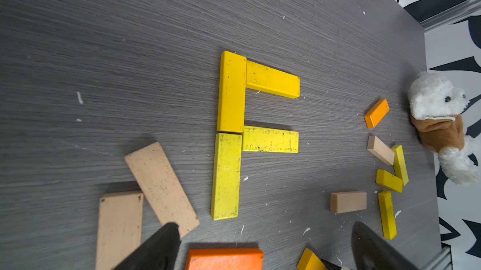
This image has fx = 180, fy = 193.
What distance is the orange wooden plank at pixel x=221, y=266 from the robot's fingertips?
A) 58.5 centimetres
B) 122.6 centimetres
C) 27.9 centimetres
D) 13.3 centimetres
D

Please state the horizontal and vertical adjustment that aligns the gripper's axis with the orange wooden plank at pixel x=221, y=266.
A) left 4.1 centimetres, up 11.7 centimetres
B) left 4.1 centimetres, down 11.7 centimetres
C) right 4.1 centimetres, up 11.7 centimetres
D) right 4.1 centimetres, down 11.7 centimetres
B

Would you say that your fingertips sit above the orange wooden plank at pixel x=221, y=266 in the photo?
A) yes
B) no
A

